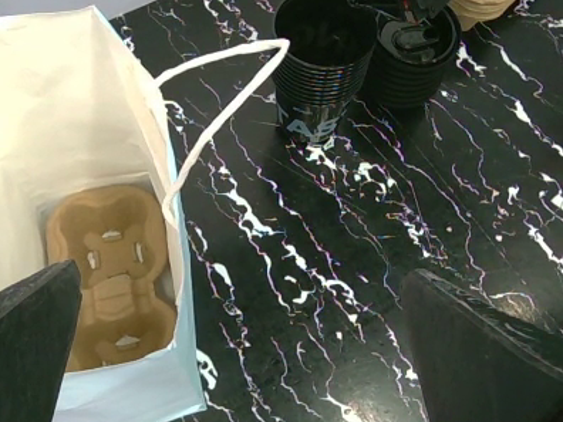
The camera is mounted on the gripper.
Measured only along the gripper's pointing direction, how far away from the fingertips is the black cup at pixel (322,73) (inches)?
11.9 in.
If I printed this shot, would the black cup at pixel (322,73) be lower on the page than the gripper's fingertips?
No.
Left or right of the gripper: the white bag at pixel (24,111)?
Left.
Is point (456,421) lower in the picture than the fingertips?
Yes.
